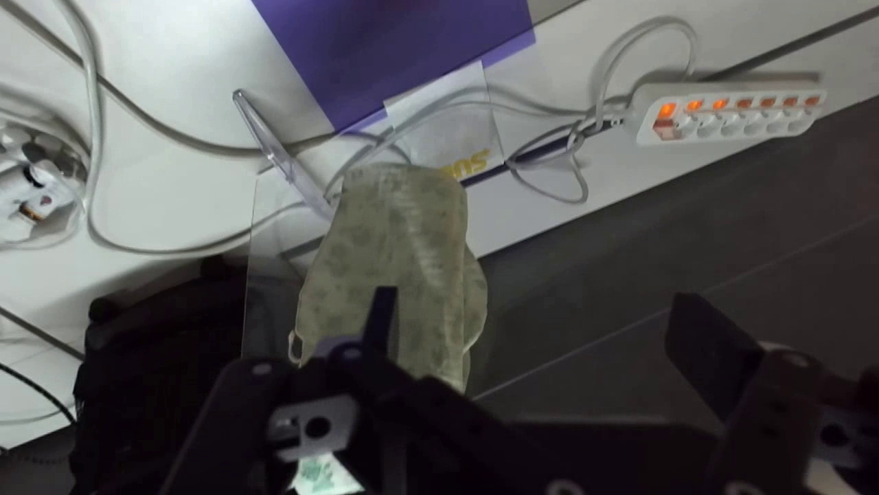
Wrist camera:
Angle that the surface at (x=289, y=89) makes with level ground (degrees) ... 0 deg
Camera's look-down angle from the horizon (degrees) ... 43 deg
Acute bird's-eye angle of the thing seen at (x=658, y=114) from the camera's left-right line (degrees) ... 6 deg
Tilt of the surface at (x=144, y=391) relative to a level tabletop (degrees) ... 64 deg
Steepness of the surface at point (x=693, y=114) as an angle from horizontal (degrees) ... 4 deg
